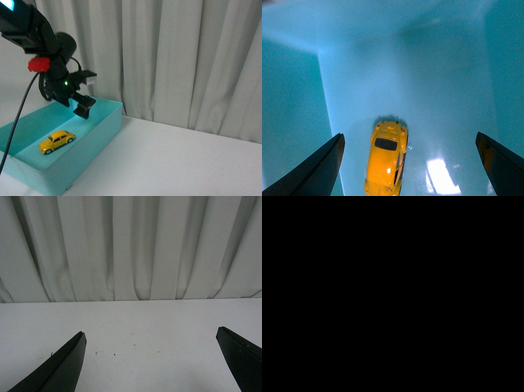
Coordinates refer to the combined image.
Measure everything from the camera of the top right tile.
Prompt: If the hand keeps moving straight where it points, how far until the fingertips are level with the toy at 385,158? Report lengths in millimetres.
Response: 51 millimetres or so.

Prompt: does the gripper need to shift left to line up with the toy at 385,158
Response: yes

